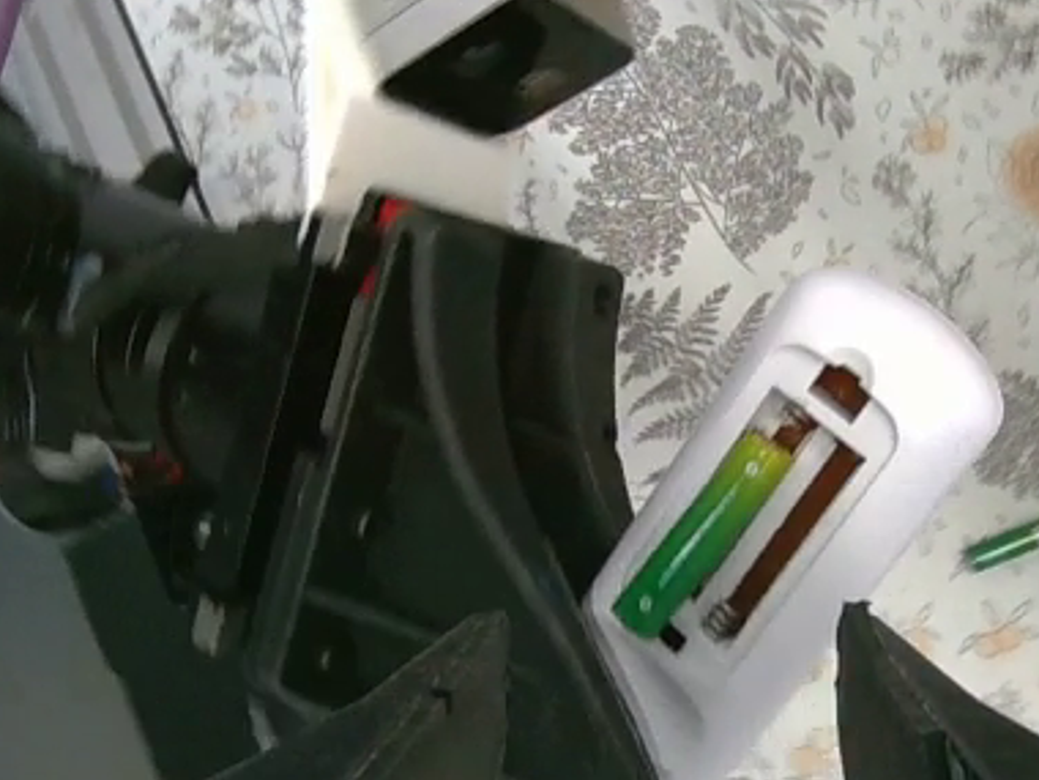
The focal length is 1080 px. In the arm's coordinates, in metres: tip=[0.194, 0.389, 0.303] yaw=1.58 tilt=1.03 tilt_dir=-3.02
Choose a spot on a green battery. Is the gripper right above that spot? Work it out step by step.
Green battery: at (714, 524)
Spot straight below the gripper: (727, 640)
Error right in the image ≈ -0.002 m
Error up in the image ≈ 0.021 m
Image right, in the arm's axes = (cos(yaw), sin(yaw)) = (cos(1.58), sin(1.58)) = (-0.009, 1.000)
Image up, in the arm's axes = (-sin(yaw), cos(yaw)) = (-1.000, -0.009)
Move = error right × image right + error up × image up = -0.002 × (-0.009, 1.000) + 0.021 × (-1.000, -0.009) = (-0.021, -0.002) m
Target = tip + move = (0.194, 0.389) + (-0.021, -0.002) = (0.173, 0.387) m
Length of the move = √((-0.021)² + (-0.002)²) = 0.021 m
Lined up (within 0.02 m)? 0.021 ≥ 0.02, so no
